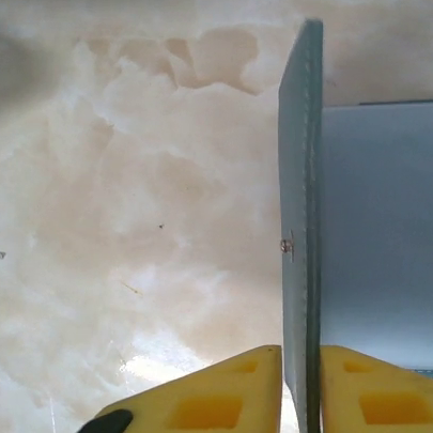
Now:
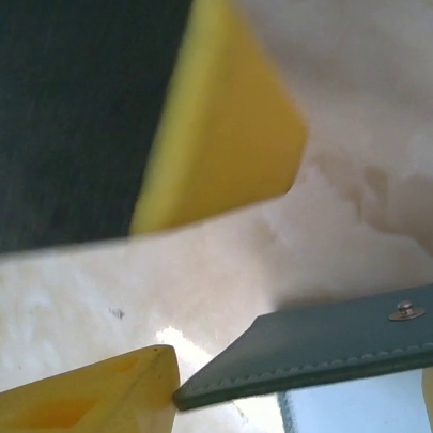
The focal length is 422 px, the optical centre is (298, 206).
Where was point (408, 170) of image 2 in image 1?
[200, 29]
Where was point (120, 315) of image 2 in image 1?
[2, 256]
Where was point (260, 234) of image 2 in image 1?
[99, 132]
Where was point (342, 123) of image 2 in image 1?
[135, 12]
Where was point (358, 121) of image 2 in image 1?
[147, 5]
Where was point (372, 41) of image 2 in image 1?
out of view
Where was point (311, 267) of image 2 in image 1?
[150, 141]
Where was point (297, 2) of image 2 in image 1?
out of view
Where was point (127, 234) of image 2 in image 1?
moved
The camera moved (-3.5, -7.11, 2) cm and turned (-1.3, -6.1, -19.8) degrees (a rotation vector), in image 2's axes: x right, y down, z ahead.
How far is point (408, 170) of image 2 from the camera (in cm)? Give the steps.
Match in image 1: (200, 29)
Lens distortion: small
Without the rotation = (200, 29) rotated by (1.3, 6.1, 19.8) degrees = (312, 5)
Parallax in y = 5 − 170 = -165 px
Pixels from centre = 5 − 206 = -201 px
Depth = (focal length × move down − pixels from centre × move ahead) / parallax = (422 × (-7.11) − (-201) × 2) / (-165) = (-3000.42 − (-402)) / (-165) = -2598.42 / (-165) = 15.7 cm
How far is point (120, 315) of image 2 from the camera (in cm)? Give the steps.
Match in image 1: (2, 256)
Lens distortion: small
Without the rotation = (2, 256) rotated by (1.3, 6.1, 19.8) degrees = (66, 154)
Parallax in y = 154 − 315 = -161 px
Pixels from centre = 154 − 206 = -52 px
Depth = (focal length × move down − pixels from centre × move ahead) / parallax = (422 × (-7.11) − (-52) × 2) / (-161) = (-3000.42 − (-104)) / (-161) = -2896.42 / (-161) = 18.0 cm
